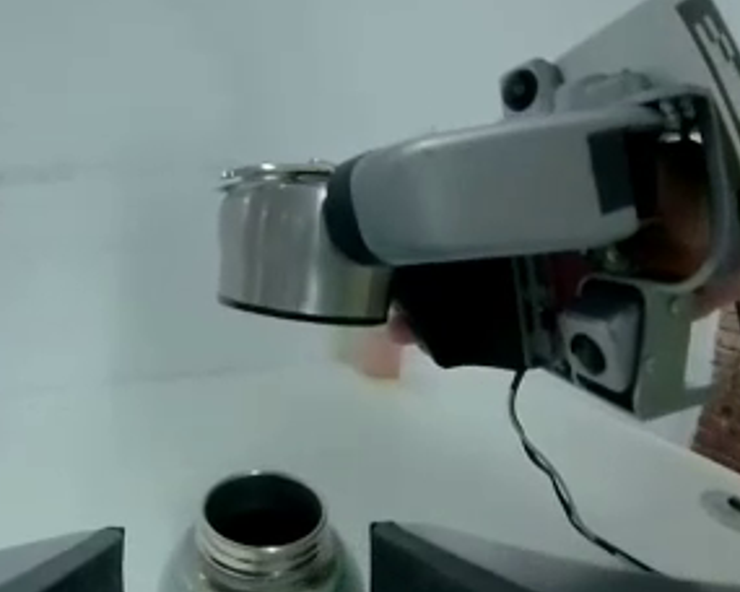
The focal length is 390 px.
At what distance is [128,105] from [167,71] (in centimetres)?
6.9

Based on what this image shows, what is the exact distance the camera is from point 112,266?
1.399 ft

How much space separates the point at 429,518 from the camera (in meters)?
0.303

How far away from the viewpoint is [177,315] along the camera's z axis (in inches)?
18.98

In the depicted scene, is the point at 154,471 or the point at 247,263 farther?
the point at 154,471

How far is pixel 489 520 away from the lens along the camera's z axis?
12.23 inches

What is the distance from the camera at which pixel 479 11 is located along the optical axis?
2.360 ft

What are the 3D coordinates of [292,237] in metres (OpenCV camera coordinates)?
(-0.017, -0.013, 0.088)

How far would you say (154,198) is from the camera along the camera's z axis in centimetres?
44.6

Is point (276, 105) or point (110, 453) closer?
point (110, 453)

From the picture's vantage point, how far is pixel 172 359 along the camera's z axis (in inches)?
19.13

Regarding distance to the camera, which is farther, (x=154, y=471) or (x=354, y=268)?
(x=154, y=471)

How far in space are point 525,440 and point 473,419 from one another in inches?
2.64

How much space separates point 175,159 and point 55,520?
43.7 centimetres

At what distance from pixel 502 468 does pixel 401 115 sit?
1.737ft

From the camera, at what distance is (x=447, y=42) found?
0.679m

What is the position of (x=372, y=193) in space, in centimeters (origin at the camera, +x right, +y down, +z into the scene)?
(0.1, -2.1, 8.1)
